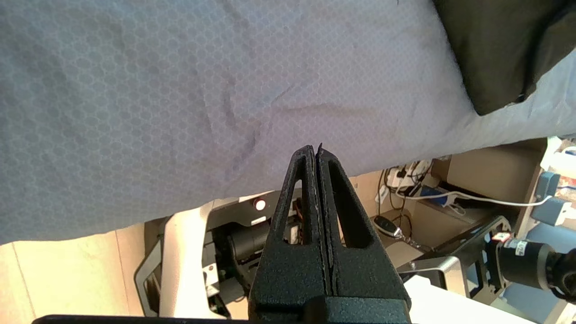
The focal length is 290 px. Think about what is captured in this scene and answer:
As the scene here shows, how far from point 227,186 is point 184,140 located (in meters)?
0.073

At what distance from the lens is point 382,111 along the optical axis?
354mm

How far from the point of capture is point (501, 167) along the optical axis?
128.2 cm

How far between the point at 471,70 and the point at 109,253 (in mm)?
907

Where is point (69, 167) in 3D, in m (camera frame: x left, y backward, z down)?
(0.152, -0.202, 0.001)

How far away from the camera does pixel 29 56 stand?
0.553 feet

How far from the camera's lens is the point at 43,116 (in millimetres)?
182

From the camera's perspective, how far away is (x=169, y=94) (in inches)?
8.28

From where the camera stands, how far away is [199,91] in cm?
22.0

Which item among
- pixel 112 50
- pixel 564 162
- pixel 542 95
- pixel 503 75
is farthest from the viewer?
pixel 564 162

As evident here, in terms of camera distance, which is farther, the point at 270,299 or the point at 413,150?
the point at 413,150

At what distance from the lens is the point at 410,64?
0.351m

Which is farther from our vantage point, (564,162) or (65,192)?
(564,162)

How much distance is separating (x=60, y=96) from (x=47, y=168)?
53 millimetres

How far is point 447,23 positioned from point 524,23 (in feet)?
0.326

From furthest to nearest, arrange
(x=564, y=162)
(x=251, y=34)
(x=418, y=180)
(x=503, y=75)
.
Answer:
1. (x=418, y=180)
2. (x=564, y=162)
3. (x=503, y=75)
4. (x=251, y=34)

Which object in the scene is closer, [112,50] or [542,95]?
[112,50]

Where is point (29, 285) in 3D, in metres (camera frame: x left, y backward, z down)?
(0.620, -0.696, 0.290)

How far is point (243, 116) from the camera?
249mm

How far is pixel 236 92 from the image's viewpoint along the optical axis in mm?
237

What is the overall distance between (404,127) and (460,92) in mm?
132

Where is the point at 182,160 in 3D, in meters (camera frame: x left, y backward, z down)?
(0.087, -0.240, -0.004)

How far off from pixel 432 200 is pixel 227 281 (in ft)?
3.950
